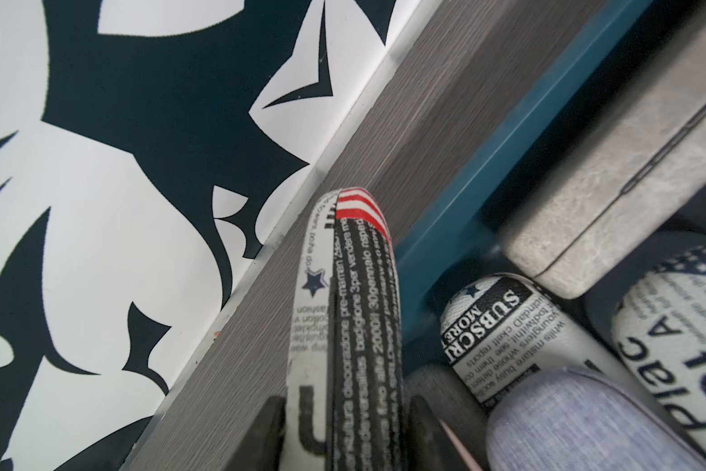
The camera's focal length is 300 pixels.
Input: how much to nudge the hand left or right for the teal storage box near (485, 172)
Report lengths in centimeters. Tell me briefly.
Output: Just about 6.6 centimeters right.
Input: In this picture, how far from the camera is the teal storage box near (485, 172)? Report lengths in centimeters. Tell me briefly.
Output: About 13.9 centimeters.
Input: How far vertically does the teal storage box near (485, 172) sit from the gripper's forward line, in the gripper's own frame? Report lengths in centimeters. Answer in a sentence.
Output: Go 5.3 centimeters up.
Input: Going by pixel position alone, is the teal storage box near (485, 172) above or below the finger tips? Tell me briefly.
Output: In the picture, the teal storage box near (485, 172) is above the finger tips.
